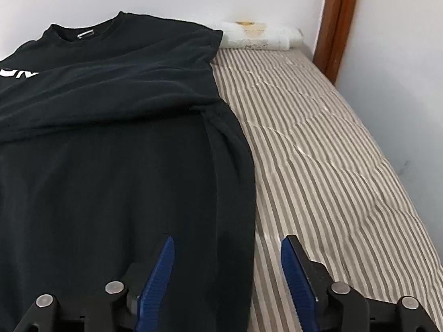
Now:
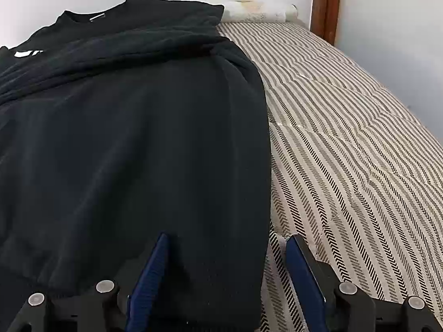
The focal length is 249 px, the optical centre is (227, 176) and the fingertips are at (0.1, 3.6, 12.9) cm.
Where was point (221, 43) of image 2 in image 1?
[213, 107]
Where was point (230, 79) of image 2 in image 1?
[217, 159]
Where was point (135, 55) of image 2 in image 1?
[118, 115]
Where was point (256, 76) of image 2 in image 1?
[245, 157]
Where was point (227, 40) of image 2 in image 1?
[221, 95]
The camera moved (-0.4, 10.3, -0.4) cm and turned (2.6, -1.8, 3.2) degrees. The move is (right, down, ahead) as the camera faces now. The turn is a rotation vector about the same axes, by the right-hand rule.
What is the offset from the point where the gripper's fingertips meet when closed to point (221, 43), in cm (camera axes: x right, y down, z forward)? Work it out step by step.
In image 1: (213, 107)
Lens distortion: too large to triangulate
Depth by eye ≈ 27.9 cm
Right of the camera ≈ -0.8 cm
Down from the camera ≈ -16.6 cm
From the fingertips = (right, down, depth) - fingertips = (-0.8, -16.6, 27.9) - (0.1, 3.6, 12.9) = (-0.9, -20.2, 15.0) cm
Between the fingers? no
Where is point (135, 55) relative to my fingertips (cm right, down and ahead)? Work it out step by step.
In image 1: (118, 115)
Lens distortion: too large to triangulate
Depth by eye ≈ 27.6 cm
Right of the camera ≈ -11.7 cm
Down from the camera ≈ -15.6 cm
From the fingertips = (right, down, depth) - fingertips = (-11.7, -15.6, 27.6) - (0.1, 3.6, 12.9) = (-11.8, -19.2, 14.7) cm
Between the fingers? no
